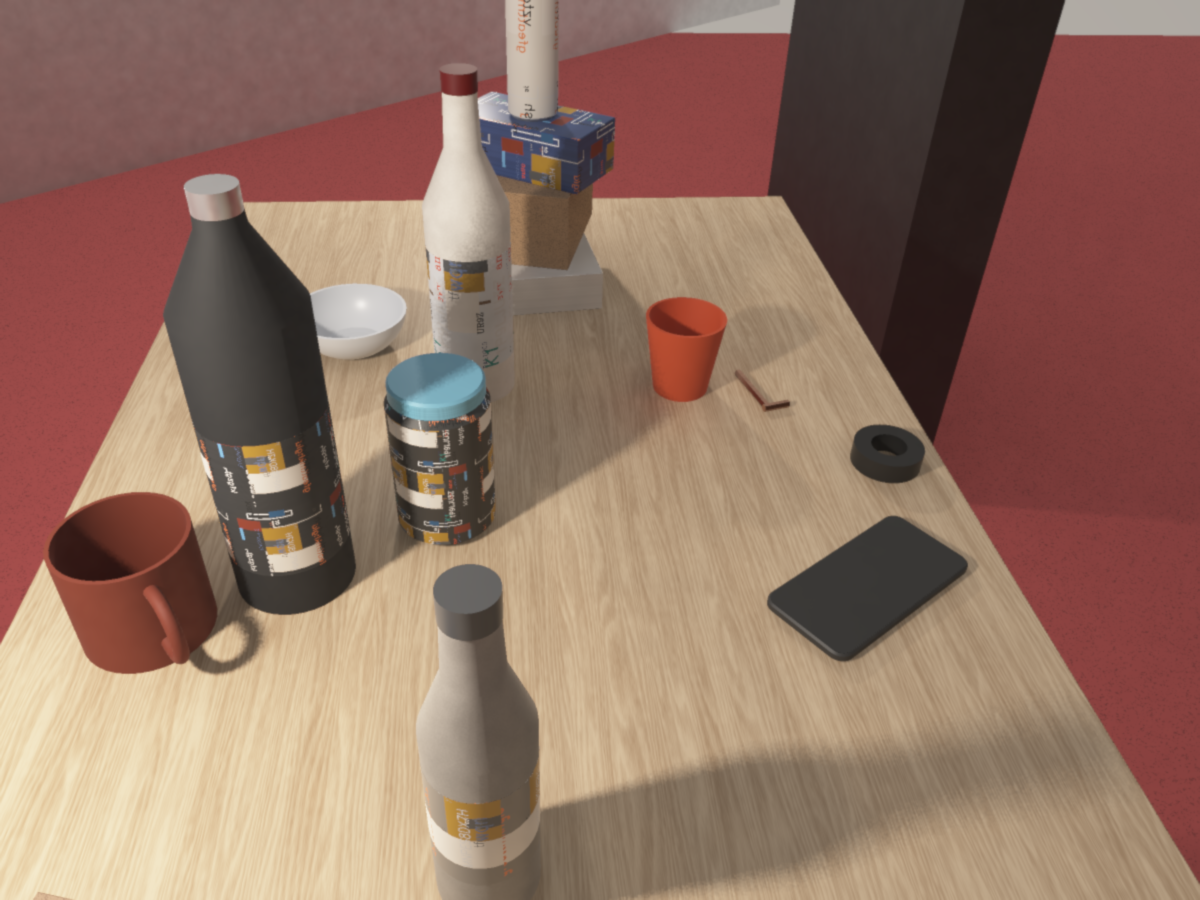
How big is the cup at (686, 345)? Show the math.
Physical size ≈ 10.3 cm
Edges: (686, 297), (686, 401)
Size in the image = 401 - 297 = 104 px
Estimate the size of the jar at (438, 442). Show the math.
Physical size ≈ 15.0 cm
Edges: (434, 353), (443, 544)
Size in the image = √((443 - 434)² + (544 - 353)²) = 191 px
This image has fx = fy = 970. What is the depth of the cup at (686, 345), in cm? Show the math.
Depth = focal length × physical size / size in the image = 970 × 10.3 / 104 = 96.1 cm
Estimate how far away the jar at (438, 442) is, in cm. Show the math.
Depth = focal length × physical size / size in the image = 970 × 15.0 / 191 = 76.2 cm
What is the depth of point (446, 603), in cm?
41.5
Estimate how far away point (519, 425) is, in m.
0.910
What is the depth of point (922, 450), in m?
0.866
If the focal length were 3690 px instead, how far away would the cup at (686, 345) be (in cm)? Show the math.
Depth = focal length × physical size / size in the image = 3690 × 10.3 / 104 = 365.5 cm
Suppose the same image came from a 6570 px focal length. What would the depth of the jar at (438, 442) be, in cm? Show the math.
Depth = focal length × physical size / size in the image = 6570 × 15.0 / 191 = 516.0 cm
